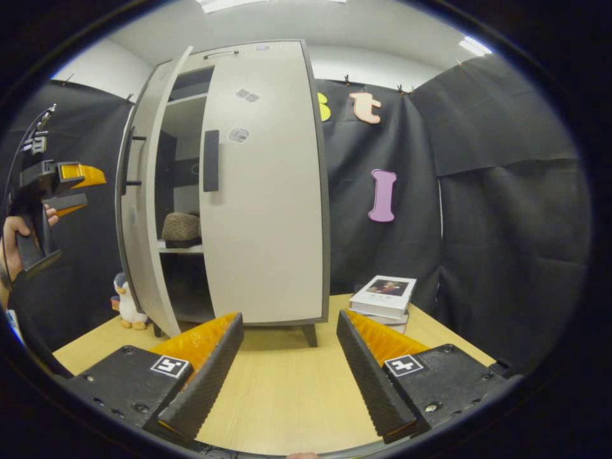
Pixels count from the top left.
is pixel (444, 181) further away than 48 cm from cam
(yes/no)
yes
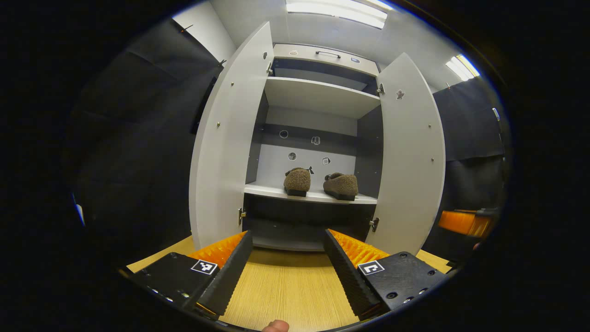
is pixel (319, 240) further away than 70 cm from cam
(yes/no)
no
